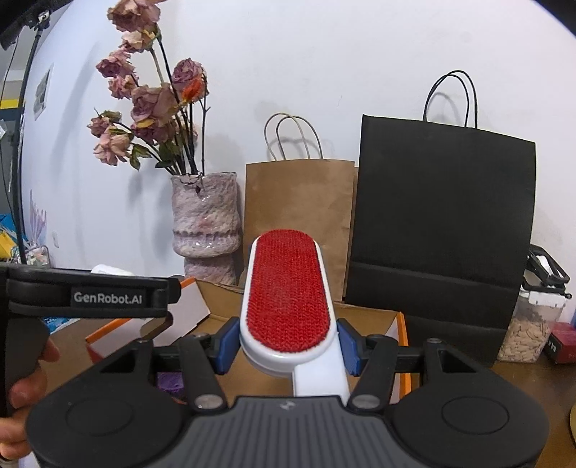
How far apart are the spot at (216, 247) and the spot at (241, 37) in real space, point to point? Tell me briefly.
~46.2cm
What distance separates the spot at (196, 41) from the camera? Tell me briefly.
46.2cm, roughly.
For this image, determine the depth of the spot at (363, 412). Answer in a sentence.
The camera is 5.4cm from the spot at (363, 412).
